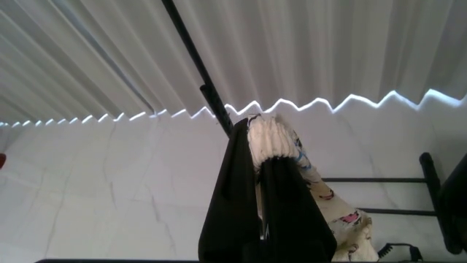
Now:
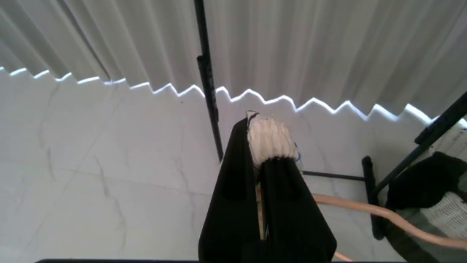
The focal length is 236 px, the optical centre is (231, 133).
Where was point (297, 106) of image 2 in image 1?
[333, 106]
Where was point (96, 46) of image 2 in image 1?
[137, 86]
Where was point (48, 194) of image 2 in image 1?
[113, 222]
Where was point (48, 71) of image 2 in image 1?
[107, 114]
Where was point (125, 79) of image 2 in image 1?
[166, 110]
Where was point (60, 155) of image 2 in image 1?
[120, 186]
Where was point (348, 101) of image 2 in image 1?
[393, 92]
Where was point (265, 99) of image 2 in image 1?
[298, 106]
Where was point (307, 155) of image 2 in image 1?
[349, 159]
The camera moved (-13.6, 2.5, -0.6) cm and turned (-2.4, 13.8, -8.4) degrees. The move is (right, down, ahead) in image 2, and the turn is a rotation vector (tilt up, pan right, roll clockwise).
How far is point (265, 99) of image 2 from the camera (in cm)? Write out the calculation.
In image 1: (298, 106)
Lens distortion: small
With the camera's turn undone = (298, 106) rotated by (2.4, -13.8, 8.4) degrees = (244, 103)
Disparity in x = 244 - 265 = -21 px
Pixels from centre = 244 - 231 = 13 px
Depth = (focal length * move right - pixels from centre * move ahead) / disparity = (236 * (-13.6) - 13 * (-0.6)) / (-21) = (-3209.6 - (-7.8)) / (-21) = -3201.8 / (-21) = 152.5 cm
